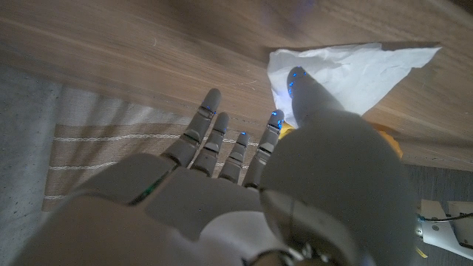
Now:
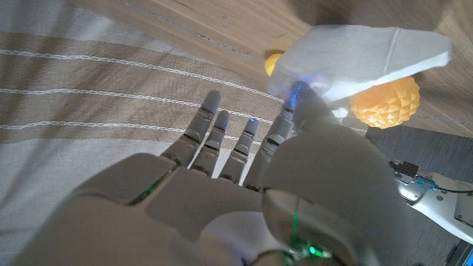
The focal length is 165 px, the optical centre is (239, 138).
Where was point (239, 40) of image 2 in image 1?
[247, 115]
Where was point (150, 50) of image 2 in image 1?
[179, 124]
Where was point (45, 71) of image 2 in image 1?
[102, 150]
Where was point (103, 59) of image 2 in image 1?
[144, 136]
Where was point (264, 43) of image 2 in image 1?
[266, 117]
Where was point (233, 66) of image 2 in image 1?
[246, 129]
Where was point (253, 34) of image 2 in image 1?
[256, 112]
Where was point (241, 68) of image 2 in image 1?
[252, 130]
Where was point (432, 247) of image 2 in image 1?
out of view
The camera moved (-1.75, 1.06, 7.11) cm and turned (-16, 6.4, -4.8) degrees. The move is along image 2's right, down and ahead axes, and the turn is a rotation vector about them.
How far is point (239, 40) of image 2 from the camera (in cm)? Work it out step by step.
Same point in image 1: (247, 115)
Lens distortion: small, but non-square pixels can throw off triangulation
Depth by eye: about 34.5 cm
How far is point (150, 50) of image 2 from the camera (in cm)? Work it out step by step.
Same point in image 1: (179, 124)
Lens distortion: small, but non-square pixels can throw off triangulation
Depth by eye: about 59.2 cm
